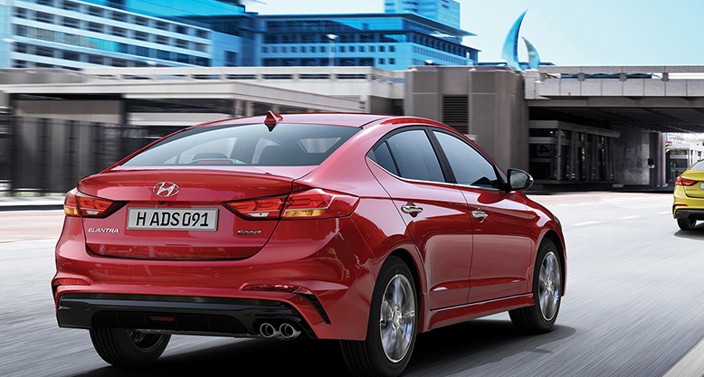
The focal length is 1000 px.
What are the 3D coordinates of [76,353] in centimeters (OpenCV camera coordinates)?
(-165, 99, 605)

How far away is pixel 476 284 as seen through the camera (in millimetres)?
6056

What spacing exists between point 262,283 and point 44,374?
1.55 meters

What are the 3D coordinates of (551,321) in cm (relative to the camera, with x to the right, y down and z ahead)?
(143, 96, 716)

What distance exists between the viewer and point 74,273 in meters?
5.03

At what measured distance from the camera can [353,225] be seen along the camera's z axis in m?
4.84

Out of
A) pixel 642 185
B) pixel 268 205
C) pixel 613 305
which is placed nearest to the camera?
pixel 268 205

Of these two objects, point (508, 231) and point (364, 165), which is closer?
point (364, 165)

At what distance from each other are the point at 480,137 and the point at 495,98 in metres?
2.17

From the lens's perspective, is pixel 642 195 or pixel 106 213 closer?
pixel 106 213

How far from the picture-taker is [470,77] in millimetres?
52252

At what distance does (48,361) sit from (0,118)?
24748mm

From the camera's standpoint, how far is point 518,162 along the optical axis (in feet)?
178

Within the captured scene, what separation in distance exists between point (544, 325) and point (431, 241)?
6.28 feet

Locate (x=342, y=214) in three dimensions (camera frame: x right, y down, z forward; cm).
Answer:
(-5, 13, 481)

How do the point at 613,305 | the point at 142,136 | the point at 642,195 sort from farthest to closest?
the point at 642,195
the point at 142,136
the point at 613,305

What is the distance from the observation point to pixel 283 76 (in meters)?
66.4

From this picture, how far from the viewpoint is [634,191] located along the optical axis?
189ft

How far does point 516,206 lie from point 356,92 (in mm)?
50714

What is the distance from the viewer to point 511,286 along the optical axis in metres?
6.52

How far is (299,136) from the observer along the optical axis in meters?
5.40

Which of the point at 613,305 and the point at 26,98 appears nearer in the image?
the point at 613,305

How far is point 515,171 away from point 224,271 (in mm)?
2901
